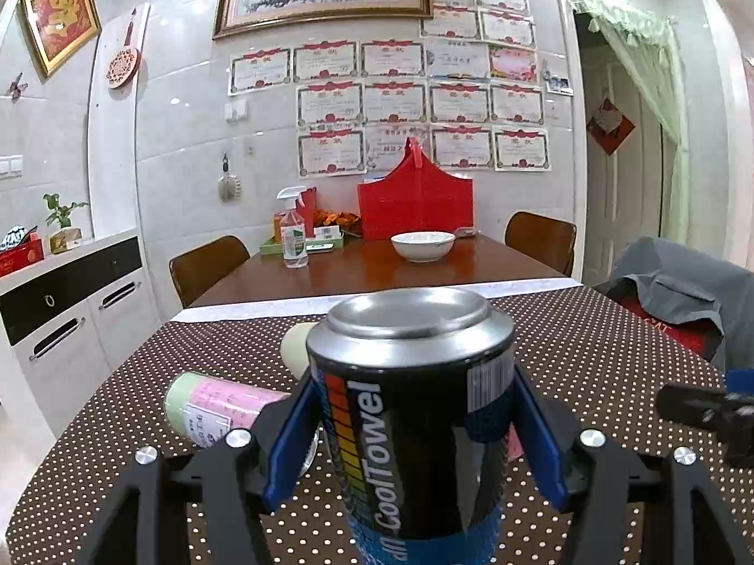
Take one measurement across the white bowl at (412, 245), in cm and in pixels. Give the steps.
Actual size: about 15.1 cm
Edge pixels: (393, 247), (451, 247)
Size in the image = 451 - 393 = 58 px
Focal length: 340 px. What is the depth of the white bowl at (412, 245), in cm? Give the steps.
Depth = focal length * actual size / size in the image = 340 * 15.1 / 58 = 88.5 cm
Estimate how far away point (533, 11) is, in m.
1.185
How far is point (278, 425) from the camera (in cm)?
7.8
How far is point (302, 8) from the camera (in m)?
1.047
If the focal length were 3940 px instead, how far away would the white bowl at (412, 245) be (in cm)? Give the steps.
Depth = focal length * actual size / size in the image = 3940 * 15.1 / 58 = 1025.8 cm
